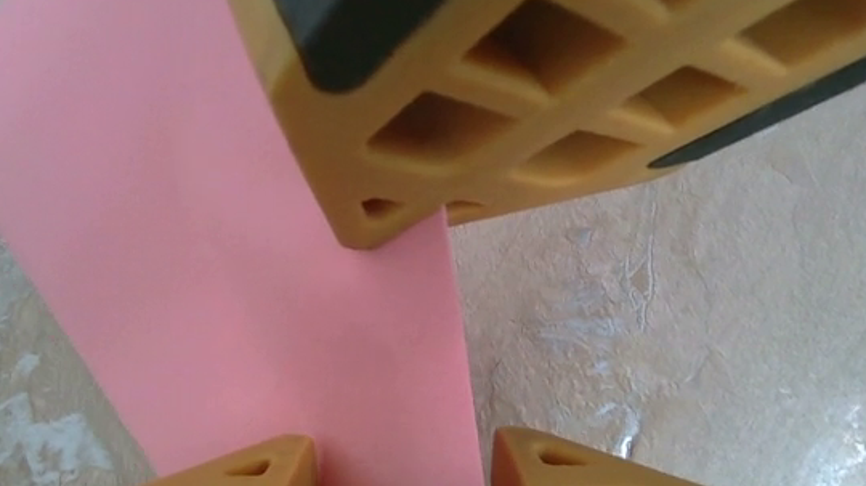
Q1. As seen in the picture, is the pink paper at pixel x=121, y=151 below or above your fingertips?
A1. In the picture, the pink paper at pixel x=121, y=151 is above the fingertips.

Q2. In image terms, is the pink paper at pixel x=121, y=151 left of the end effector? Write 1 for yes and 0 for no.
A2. 1

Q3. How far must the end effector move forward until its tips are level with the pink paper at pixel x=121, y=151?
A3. The pink paper at pixel x=121, y=151 is 6.0cm ahead.

